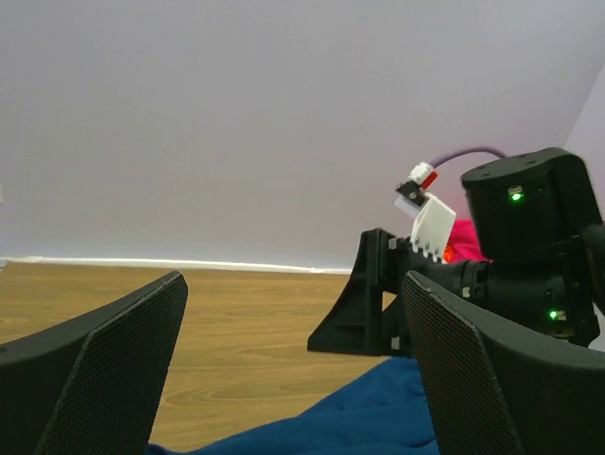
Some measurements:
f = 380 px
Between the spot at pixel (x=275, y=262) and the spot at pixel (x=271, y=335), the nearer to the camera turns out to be the spot at pixel (x=271, y=335).
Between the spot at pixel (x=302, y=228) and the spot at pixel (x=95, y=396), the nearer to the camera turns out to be the spot at pixel (x=95, y=396).
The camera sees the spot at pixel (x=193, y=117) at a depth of 66.2 cm.
